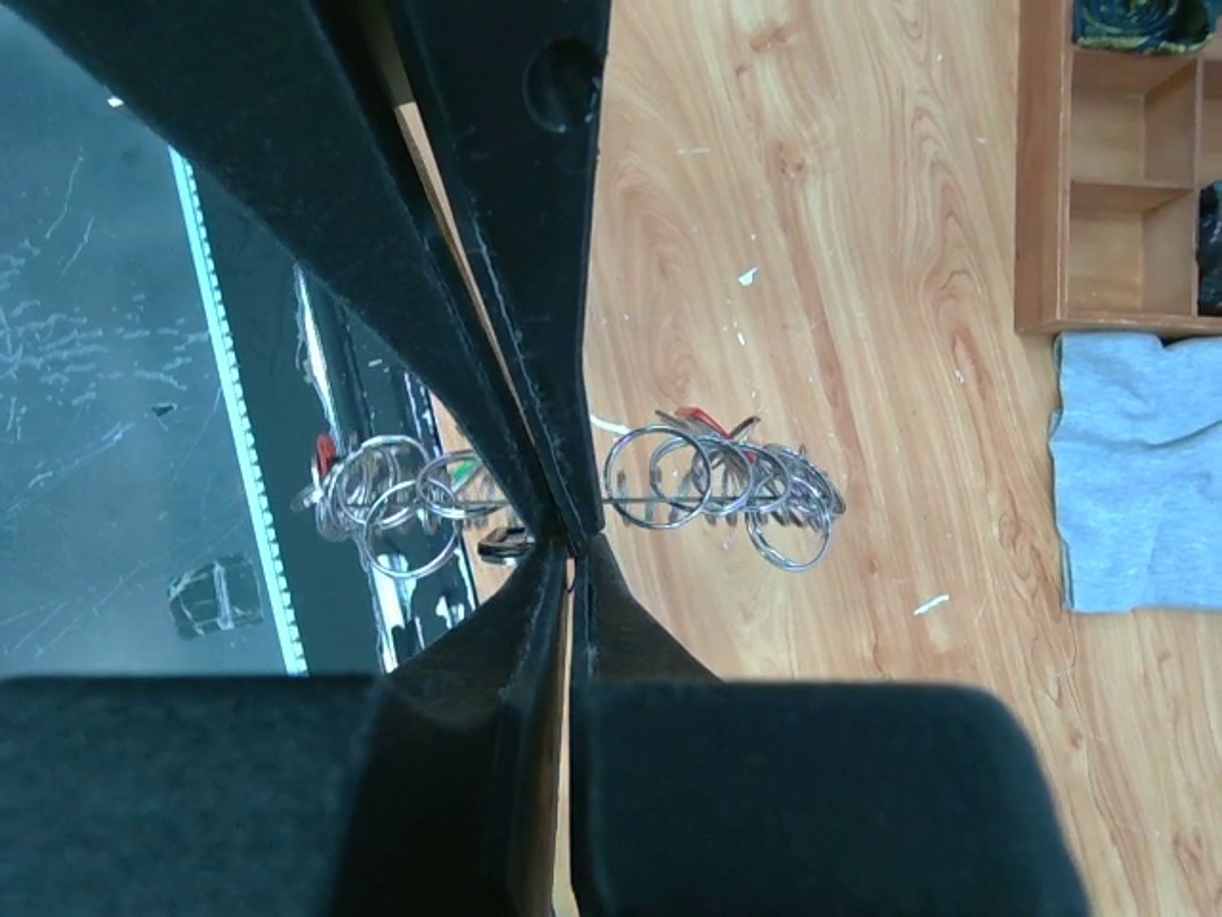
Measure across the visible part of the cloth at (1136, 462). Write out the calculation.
Physical size ≈ 18.0 cm
Endpoints: (1136, 333), (1136, 606)
Size in pixels = 606 − 333 = 273 px
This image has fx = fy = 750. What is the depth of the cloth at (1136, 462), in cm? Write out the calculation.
Distance from the camera = focal length × physical size / size in pixels = 750 × 18.0 / 273 = 49.5 cm
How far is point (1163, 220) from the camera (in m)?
0.49
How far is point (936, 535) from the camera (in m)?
0.50
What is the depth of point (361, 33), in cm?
6.3
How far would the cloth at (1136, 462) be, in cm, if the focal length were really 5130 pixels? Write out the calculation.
Distance from the camera = focal length × physical size / size in pixels = 5130 × 18.0 / 273 = 338.2 cm
